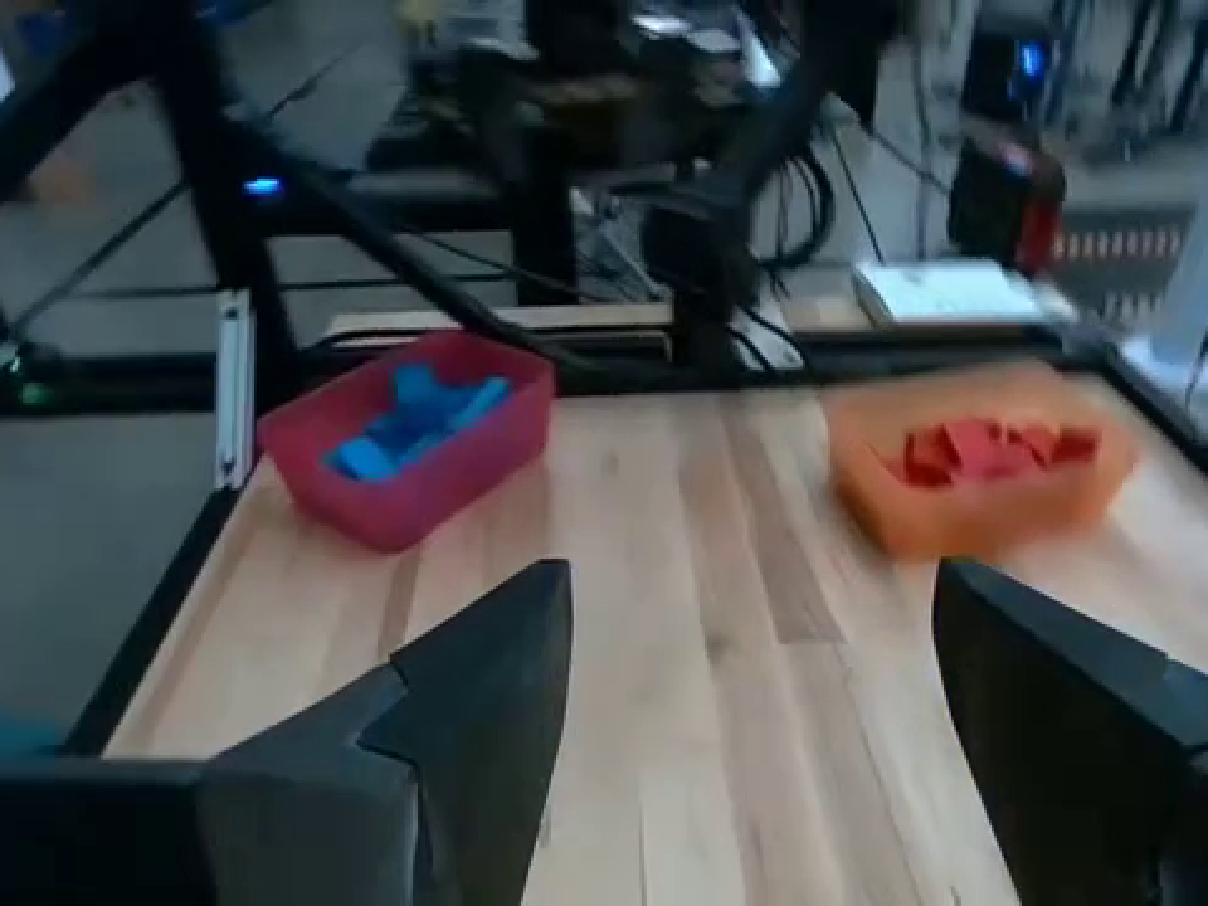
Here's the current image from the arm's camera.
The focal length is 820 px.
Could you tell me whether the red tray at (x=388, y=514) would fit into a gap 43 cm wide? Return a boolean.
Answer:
True
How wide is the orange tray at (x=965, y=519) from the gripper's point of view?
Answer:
I'd say 20.3 cm.
